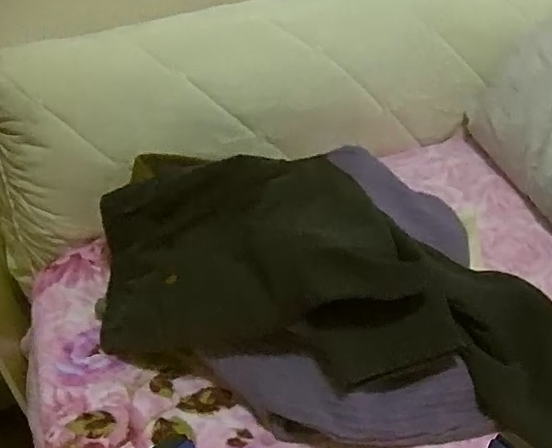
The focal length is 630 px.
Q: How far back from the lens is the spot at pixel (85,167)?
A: ~94.0 cm
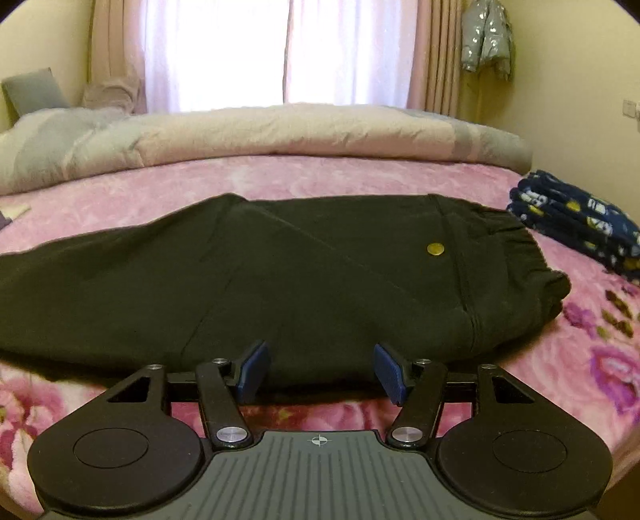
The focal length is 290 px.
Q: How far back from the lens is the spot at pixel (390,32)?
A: ~141.9 cm
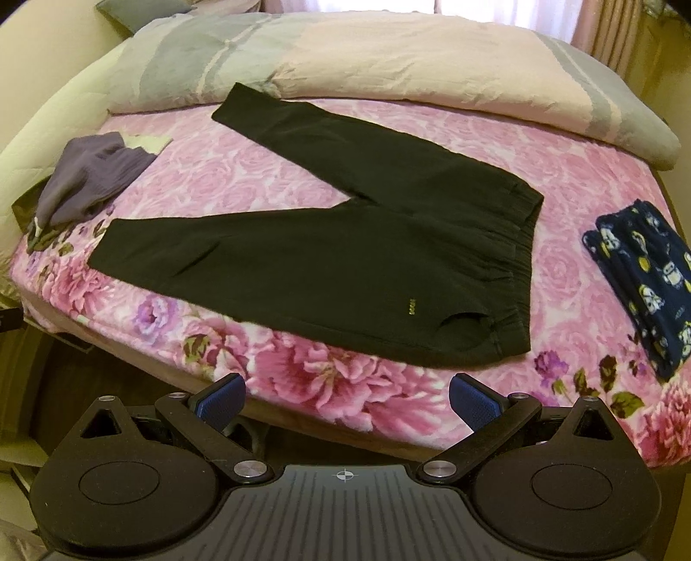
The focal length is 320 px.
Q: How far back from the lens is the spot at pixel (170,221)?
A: ~58.5 cm
